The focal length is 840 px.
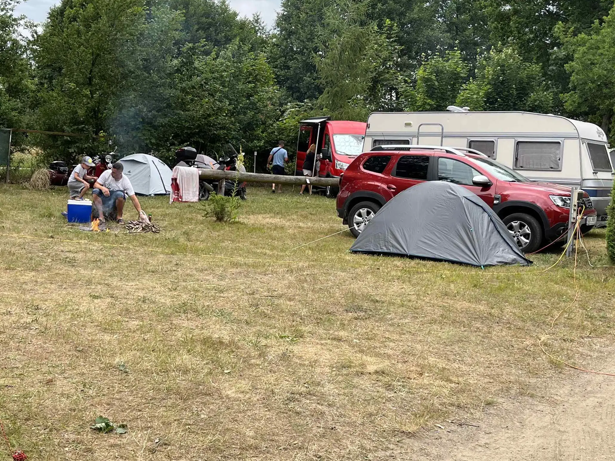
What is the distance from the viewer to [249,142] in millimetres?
29435

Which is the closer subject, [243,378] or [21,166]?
[243,378]

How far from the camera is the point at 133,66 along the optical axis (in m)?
24.0

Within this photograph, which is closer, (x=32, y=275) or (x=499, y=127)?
(x=32, y=275)

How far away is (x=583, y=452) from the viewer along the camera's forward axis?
5.26 metres

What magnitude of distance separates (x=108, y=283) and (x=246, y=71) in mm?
20575

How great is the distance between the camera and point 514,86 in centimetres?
4183

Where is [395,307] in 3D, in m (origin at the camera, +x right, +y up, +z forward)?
(0.94, -0.82, 8.93)

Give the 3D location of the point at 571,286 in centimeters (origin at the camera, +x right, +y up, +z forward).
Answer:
(336, -71, 1073)

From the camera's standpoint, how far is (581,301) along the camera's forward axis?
997 cm

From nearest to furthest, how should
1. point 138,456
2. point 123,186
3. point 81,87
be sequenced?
point 138,456, point 123,186, point 81,87

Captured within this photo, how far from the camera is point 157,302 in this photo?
8.54 meters

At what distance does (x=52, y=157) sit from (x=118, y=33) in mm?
3940

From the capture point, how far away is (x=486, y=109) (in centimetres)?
3724

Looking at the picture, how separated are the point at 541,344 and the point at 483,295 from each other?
190cm

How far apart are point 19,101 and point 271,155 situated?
814 cm

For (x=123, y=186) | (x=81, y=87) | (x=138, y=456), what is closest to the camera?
(x=138, y=456)

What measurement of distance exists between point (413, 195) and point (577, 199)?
8.18ft

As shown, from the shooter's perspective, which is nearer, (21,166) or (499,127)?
(499,127)

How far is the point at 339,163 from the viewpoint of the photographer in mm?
24586

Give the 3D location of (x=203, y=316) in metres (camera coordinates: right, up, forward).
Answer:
(-1.00, -0.83, 8.01)

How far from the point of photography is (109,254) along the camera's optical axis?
11.6 m

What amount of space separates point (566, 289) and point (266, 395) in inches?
232
